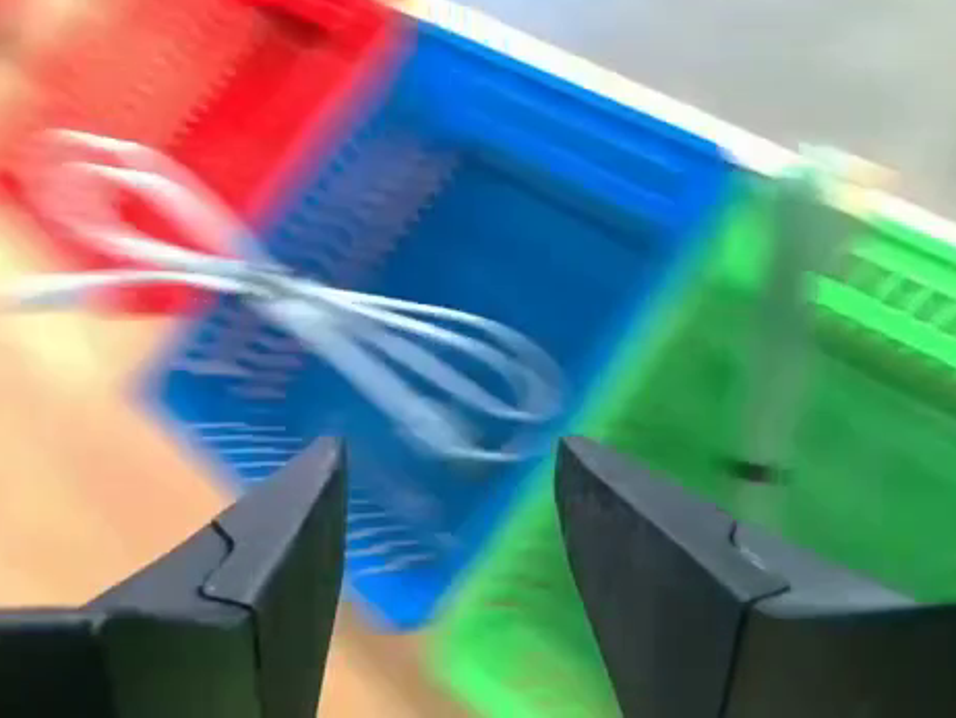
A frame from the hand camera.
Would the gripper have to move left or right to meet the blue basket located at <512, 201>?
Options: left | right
right
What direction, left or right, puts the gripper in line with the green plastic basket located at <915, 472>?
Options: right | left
right
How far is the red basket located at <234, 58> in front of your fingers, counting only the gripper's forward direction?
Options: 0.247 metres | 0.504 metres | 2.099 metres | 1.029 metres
0.247 metres
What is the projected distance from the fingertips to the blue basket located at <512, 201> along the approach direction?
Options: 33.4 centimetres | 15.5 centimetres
15.5 centimetres
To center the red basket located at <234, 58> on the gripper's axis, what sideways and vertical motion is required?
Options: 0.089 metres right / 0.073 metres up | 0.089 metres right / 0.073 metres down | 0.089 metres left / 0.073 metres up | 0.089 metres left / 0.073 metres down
0.089 metres left / 0.073 metres up
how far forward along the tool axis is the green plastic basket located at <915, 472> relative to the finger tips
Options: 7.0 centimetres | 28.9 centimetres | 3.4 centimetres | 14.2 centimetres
7.0 centimetres
